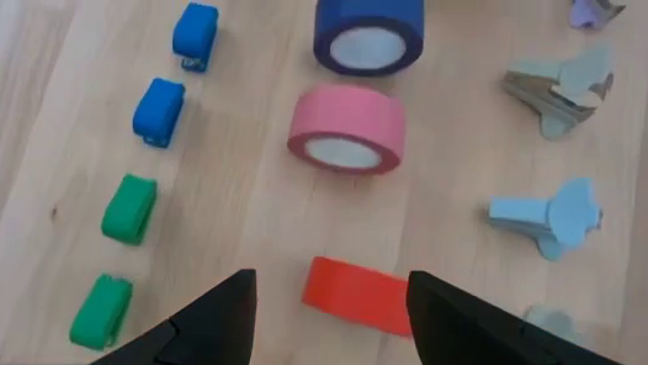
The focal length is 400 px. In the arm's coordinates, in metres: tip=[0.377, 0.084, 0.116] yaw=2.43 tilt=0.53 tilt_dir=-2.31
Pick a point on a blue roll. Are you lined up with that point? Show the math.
Blue roll: at (367, 30)
Where the gripper would land: (318, 290)
Offset right in the picture ≈ 0.026 m
Offset up in the picture ≈ 0.134 m
Picture right, in the arm's axes = (cos(yaw), sin(yaw)) = (cos(2.43), sin(2.43)) = (-0.757, 0.653)
Picture up, in the arm's axes = (-sin(yaw), cos(yaw)) = (-0.653, -0.757)
Move = offset right × picture right + offset up × picture up = 0.026 × (-0.757, 0.653) + 0.134 × (-0.653, -0.757) = (-0.107, -0.084) m
New position = tip + move = (0.377, 0.084) + (-0.107, -0.084) = (0.270, 0.000) m
Distance to move = √((-0.107)² + (-0.084)²) = 0.136 m
Lined up (within 0.02 m)? 0.136 ≥ 0.02, so no
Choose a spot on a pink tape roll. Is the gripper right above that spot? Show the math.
Pink tape roll: at (348, 118)
Where the gripper would land: (318, 290)
Offset right in the picture ≈ 0.013 m
Offset up in the picture ≈ 0.078 m
Picture right, in the arm's axes = (cos(yaw), sin(yaw)) = (cos(2.43), sin(2.43)) = (-0.757, 0.653)
Picture up, in the arm's axes = (-sin(yaw), cos(yaw)) = (-0.653, -0.757)
Move = offset right × picture right + offset up × picture up = 0.013 × (-0.757, 0.653) + 0.078 × (-0.653, -0.757) = (-0.061, -0.051) m
New position = tip + move = (0.377, 0.084) + (-0.061, -0.051) = (0.316, 0.033) m
Distance to move = √((-0.061)² + (-0.051)²) = 0.080 m
Lined up (within 0.02 m)? 0.080 ≥ 0.02, so no
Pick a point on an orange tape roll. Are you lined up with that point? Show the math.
Orange tape roll: at (351, 291)
Where the gripper would land: (318, 290)
Offset right in the picture ≈ 0.014 m
Offset up in the picture ≈ -0.001 m
Picture right, in the arm's axes = (cos(yaw), sin(yaw)) = (cos(2.43), sin(2.43)) = (-0.757, 0.653)
Picture up, in the arm's axes = (-sin(yaw), cos(yaw)) = (-0.653, -0.757)
Move = offset right × picture right + offset up × picture up = 0.014 × (-0.757, 0.653) + (-0.001) × (-0.653, -0.757) = (-0.010, 0.010) m
New position = tip + move = (0.377, 0.084) + (-0.010, 0.010) = (0.367, 0.094) m
Distance to move = √((-0.010)² + 0.010²) = 0.014 m
Lined up (within 0.02 m)? 0.014 < 0.02, so yes
